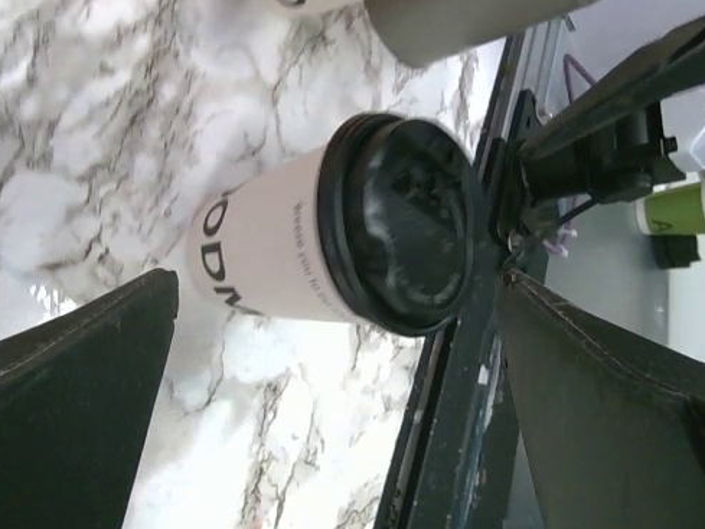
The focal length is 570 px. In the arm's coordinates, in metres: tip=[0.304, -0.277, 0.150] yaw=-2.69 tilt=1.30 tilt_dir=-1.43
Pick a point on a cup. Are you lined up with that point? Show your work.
Cup: pixel (362, 231)
Spot straight below the gripper: (101, 319)
Gap right in the picture ≈ 0.032 m
Gap up in the picture ≈ 0.023 m
Picture right, in the arm's axes = (cos(yaw), sin(yaw)) = (cos(-2.69), sin(-2.69)) = (-0.900, -0.436)
Picture up, in the arm's axes = (-sin(yaw), cos(yaw)) = (0.436, -0.900)
Move = gap right · picture right + gap up · picture up = 0.032 · (-0.900, -0.436) + 0.023 · (0.436, -0.900) = (-0.019, -0.035) m
Goal = tip + move = (0.304, -0.277) + (-0.019, -0.035) = (0.285, -0.312) m
Length of the move = √((-0.019)² + (-0.035)²) = 0.040 m
Lined up (within 0.02 m)? 0.040 ≥ 0.02, so no
